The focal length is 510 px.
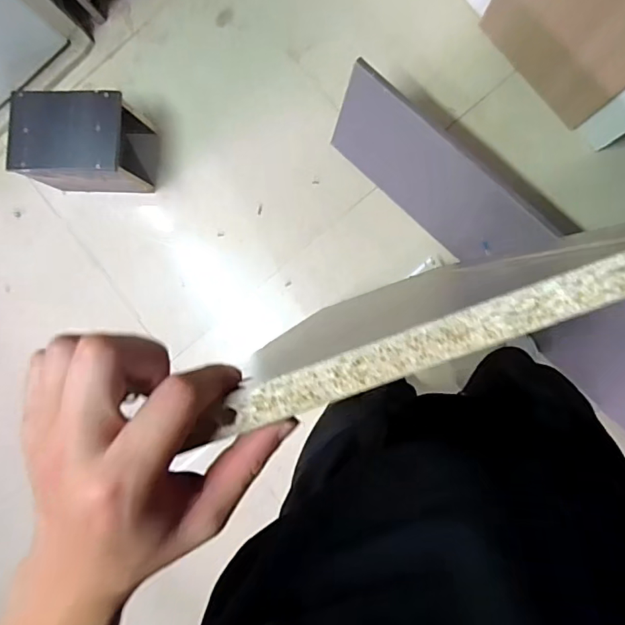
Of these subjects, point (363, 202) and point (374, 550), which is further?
point (363, 202)

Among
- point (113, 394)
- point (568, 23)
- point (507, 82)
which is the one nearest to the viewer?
point (113, 394)

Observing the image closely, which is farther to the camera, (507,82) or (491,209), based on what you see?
(507,82)

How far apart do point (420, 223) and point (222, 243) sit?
1.728 ft

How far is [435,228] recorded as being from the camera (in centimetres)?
127.8

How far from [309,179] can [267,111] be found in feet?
0.713

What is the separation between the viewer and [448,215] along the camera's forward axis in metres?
1.227

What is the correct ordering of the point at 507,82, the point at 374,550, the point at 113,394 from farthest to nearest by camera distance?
the point at 507,82 → the point at 374,550 → the point at 113,394

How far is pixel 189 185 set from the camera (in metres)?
1.355

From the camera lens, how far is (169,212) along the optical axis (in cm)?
135.2

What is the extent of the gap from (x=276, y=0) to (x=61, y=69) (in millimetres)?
611

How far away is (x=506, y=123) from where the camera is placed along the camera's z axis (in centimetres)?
129.8

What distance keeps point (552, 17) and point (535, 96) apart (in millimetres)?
234

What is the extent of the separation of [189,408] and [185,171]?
126.4cm

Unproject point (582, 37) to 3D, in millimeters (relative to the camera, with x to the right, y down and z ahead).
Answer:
(573, -586, 1027)

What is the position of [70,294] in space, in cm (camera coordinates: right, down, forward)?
(-65.8, -5.7, 137.7)

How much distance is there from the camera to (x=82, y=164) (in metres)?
1.166

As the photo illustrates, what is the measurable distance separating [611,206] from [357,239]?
0.644 m

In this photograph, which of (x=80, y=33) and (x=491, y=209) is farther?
(x=80, y=33)

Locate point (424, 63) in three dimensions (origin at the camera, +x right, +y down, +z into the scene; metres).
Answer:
(0.297, -0.665, 1.289)

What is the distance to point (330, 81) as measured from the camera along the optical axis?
4.251 feet

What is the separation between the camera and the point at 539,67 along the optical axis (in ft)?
3.815

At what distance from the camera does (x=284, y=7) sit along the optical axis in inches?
50.57
